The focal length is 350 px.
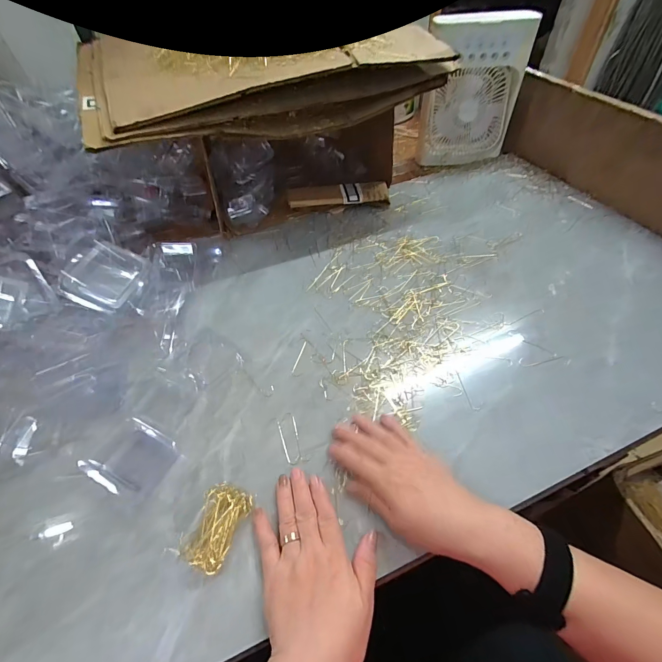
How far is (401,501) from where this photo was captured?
1.009 ft

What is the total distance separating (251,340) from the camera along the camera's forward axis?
1.609 ft

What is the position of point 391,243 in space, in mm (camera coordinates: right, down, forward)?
(108, -154, 617)

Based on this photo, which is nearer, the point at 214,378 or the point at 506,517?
the point at 506,517

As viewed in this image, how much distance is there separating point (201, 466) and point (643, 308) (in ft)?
2.09

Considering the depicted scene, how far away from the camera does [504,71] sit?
0.75 meters

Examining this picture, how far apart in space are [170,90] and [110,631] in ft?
2.02

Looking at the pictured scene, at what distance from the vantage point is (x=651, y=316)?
0.49m

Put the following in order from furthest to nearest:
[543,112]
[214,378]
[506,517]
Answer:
[543,112]
[214,378]
[506,517]

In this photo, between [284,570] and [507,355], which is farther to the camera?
[507,355]

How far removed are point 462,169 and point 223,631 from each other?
895mm

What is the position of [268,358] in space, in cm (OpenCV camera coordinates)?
(-8.5, 3.7, 47.0)

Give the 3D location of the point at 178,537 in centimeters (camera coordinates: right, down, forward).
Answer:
(-14.8, 20.1, 33.2)

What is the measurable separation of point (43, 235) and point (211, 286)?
238 mm

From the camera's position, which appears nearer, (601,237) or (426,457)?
(426,457)

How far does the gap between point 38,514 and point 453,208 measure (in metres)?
0.78

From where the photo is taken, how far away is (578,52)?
133.8cm

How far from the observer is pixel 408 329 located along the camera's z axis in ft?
1.60

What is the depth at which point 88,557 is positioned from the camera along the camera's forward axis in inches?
13.09

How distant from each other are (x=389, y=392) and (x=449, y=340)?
120 millimetres

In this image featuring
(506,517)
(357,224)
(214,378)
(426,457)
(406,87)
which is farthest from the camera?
(357,224)

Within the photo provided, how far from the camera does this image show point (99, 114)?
48.4 cm

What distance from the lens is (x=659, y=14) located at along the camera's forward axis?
46.77 inches
